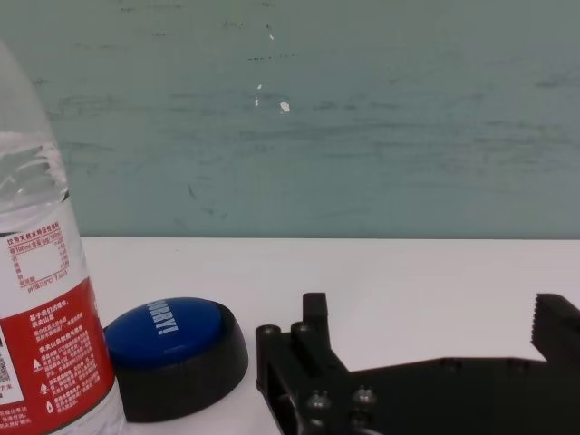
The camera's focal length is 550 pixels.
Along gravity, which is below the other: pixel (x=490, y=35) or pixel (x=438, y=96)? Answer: It's pixel (x=438, y=96).
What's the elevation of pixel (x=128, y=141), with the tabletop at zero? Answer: Its height is 9.9 cm.
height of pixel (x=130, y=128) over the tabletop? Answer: It's 11.2 cm up.
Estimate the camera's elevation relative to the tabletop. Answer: The camera is at 18.3 cm.
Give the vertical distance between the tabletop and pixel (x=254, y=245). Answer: Its height is 0.0 cm.
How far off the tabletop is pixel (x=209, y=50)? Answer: It's 17.5 cm up.
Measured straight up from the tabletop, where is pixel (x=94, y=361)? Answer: It's 6.0 cm up.
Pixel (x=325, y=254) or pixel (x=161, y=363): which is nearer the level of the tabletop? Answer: Pixel (x=325, y=254) is lower.
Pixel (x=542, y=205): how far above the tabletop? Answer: Its height is 2.9 cm.
